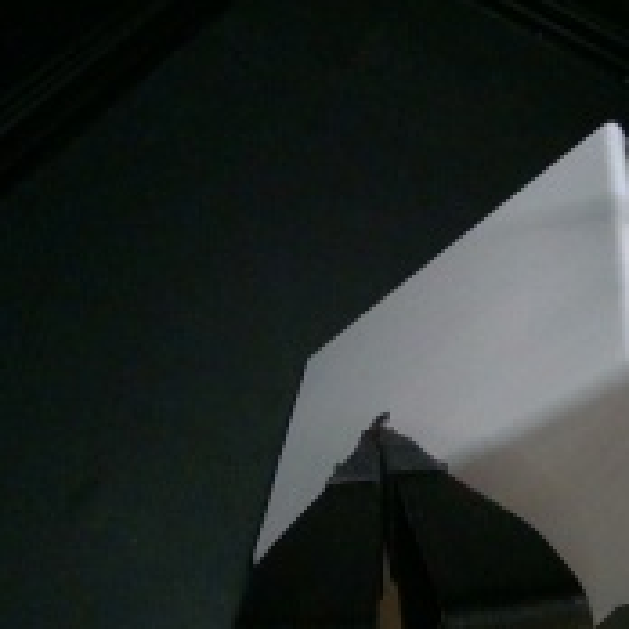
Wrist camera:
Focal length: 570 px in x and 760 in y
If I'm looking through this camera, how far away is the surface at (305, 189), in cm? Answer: 34 cm
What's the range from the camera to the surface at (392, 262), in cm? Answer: 31 cm
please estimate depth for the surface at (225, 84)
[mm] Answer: 375 mm
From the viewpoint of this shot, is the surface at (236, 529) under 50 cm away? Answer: yes
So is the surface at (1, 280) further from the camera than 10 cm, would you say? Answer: yes
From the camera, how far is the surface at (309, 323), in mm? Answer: 285 mm
